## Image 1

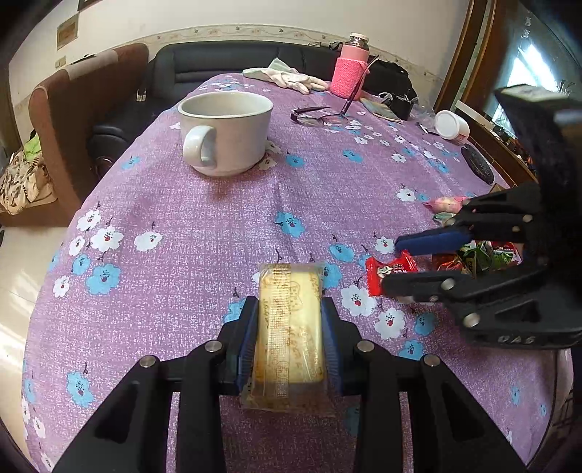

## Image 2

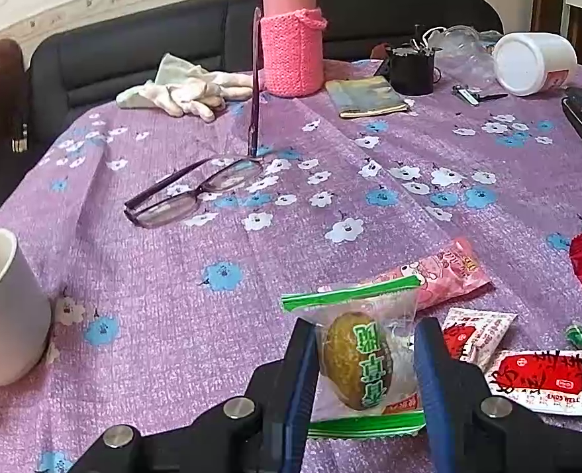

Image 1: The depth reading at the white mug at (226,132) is 151 mm.
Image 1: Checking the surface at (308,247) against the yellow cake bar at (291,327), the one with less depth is the yellow cake bar at (291,327).
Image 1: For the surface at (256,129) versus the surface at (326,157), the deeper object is the surface at (326,157).
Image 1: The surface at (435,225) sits 209 mm from the camera.
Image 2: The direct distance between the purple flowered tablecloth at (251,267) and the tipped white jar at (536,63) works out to 425 mm.
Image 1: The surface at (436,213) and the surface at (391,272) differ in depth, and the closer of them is the surface at (391,272).
